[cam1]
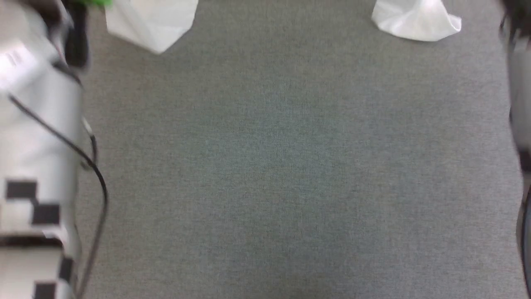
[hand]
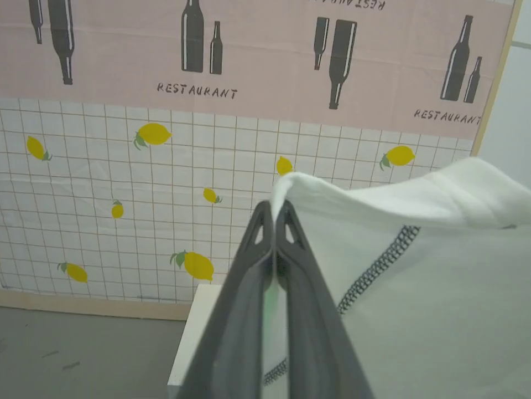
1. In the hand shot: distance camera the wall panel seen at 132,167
64.4 centimeters
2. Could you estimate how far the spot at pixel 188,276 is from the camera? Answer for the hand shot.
76.5 centimeters
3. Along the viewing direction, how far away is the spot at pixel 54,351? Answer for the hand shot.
69.3 centimeters
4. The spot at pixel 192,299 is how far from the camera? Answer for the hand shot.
79.7 centimeters
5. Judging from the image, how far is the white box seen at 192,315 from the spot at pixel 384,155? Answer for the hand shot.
61.4 centimeters
